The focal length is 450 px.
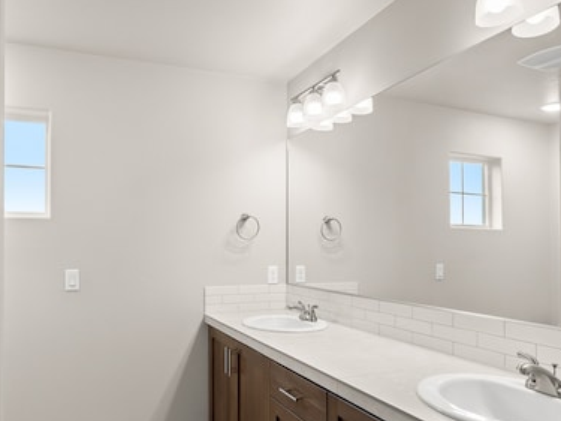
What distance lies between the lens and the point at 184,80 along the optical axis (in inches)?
116

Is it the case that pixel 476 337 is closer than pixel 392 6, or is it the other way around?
pixel 476 337

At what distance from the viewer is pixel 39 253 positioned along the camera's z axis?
2463 mm

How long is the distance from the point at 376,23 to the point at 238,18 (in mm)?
706

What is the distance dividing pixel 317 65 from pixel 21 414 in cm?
270

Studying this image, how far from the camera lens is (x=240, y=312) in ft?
9.67

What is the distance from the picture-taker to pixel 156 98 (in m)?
2.86

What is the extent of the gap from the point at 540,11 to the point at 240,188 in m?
1.88

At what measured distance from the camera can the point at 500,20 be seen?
1737 mm

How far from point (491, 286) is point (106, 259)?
2030mm

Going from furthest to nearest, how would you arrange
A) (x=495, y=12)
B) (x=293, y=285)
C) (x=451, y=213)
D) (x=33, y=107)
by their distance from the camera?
(x=293, y=285) > (x=33, y=107) > (x=451, y=213) > (x=495, y=12)

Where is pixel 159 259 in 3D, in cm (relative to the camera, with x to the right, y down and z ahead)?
(-76, 31, 277)

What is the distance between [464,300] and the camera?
1890mm

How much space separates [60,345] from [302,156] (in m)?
1.90

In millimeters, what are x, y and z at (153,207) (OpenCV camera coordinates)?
(-798, -13, 2778)

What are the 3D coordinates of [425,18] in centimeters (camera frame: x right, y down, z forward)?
(64, -84, 214)

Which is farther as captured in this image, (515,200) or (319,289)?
(319,289)

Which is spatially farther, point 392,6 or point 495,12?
point 392,6

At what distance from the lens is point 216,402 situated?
8.84ft

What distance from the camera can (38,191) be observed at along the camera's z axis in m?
2.57

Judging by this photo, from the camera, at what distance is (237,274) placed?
2987 mm

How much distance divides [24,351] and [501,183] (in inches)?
98.5

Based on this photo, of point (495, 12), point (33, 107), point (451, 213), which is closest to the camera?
point (495, 12)
